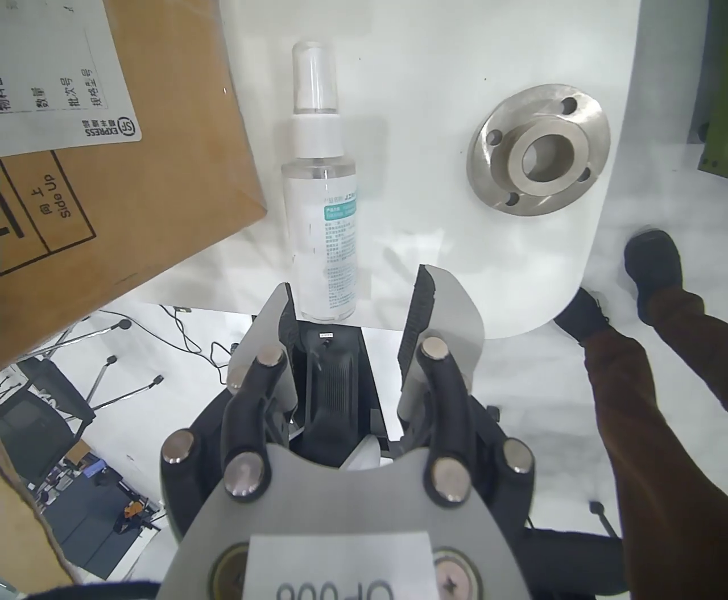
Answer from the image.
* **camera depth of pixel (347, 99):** 138 mm
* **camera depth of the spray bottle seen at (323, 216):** 138 mm
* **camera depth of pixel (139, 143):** 106 mm
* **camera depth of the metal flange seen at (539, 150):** 113 mm
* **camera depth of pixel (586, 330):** 669 mm
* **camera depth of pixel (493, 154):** 123 mm
